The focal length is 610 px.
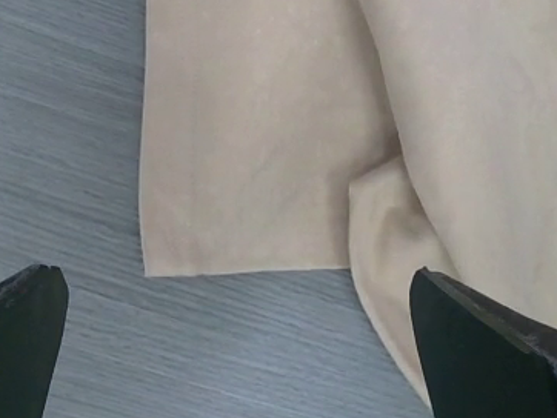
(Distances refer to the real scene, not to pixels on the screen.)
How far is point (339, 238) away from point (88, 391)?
132 mm

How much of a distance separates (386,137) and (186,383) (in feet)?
0.469

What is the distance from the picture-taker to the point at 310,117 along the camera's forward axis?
0.882ft

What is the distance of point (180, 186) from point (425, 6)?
0.440ft

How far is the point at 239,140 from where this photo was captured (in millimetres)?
266

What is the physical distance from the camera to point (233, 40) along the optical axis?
0.862ft

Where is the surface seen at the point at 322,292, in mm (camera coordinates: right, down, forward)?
(20, 38, 275)

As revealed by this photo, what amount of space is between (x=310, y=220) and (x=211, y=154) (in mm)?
53

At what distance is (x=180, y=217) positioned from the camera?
0.265 meters

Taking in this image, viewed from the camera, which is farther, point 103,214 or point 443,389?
point 103,214

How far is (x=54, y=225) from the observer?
0.260 m

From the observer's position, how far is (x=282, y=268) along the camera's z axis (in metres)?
0.272

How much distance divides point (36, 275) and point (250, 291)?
0.147 metres

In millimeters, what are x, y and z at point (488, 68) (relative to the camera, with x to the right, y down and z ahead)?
(94, -63, 276)

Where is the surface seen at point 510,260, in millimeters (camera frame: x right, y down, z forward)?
(106, 24, 280)

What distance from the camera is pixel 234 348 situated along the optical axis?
272mm

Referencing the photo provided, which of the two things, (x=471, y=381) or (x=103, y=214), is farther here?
(x=103, y=214)

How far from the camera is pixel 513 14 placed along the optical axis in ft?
0.905

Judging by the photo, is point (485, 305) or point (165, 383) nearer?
point (485, 305)

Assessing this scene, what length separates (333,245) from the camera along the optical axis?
27.4 cm

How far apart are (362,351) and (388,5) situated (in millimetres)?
155
